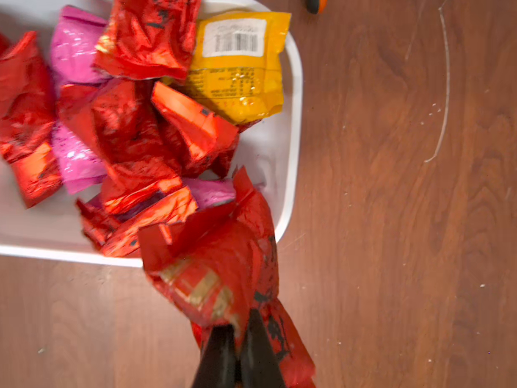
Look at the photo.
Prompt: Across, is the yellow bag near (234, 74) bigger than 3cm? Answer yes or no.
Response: Yes

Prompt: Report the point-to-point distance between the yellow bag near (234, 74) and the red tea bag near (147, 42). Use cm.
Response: 5.2cm

